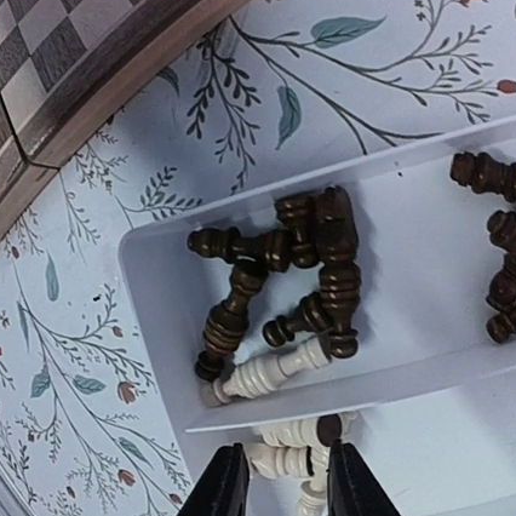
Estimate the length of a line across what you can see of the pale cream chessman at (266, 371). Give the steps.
Actual size ≈ 1.6 cm
Endpoints: (259, 355), (274, 391)
Apparent size = √((274 − 259)² + (391 − 355)²) = 39 px
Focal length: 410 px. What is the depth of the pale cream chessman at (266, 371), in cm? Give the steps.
Distance = focal length × actual size ÷ apparent size = 410 × 1.6 ÷ 39 = 16.8 cm
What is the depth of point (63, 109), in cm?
16.6
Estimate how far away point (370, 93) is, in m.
0.158
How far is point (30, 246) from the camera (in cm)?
20.7
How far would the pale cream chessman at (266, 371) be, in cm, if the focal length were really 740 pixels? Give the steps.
Distance = focal length × actual size ÷ apparent size = 740 × 1.6 ÷ 39 = 30.4 cm
